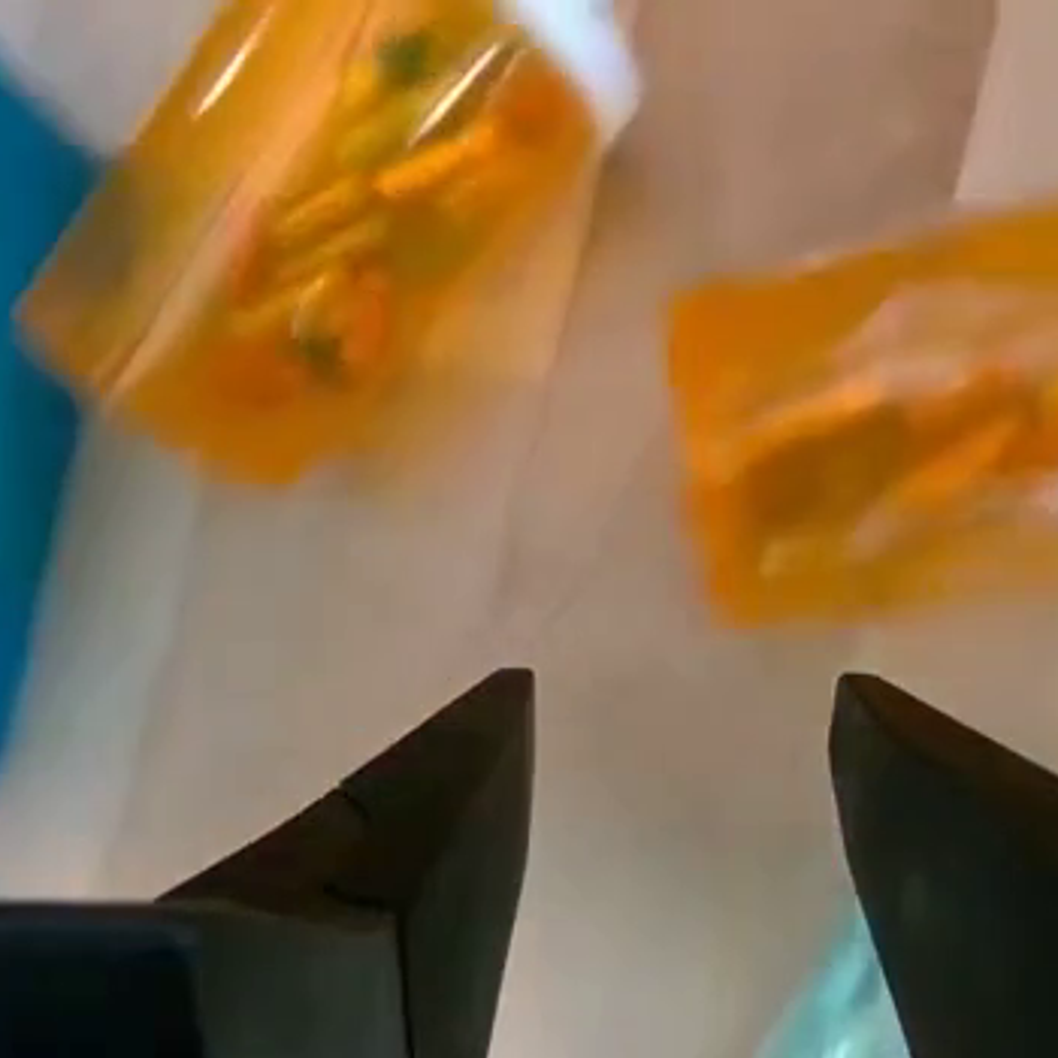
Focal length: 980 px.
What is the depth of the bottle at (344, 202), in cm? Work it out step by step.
True size ~ 4.4 cm
Edges: (187, 66), (464, 306)
Apparent size = sqrt((464 - 187)**2 + (306 - 66)**2) = 367 px
Depth = focal length * true size / apparent size = 980 * 4.4 / 367 = 11.7 cm
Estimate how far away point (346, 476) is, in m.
0.139
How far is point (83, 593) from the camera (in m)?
0.145
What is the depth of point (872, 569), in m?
0.124
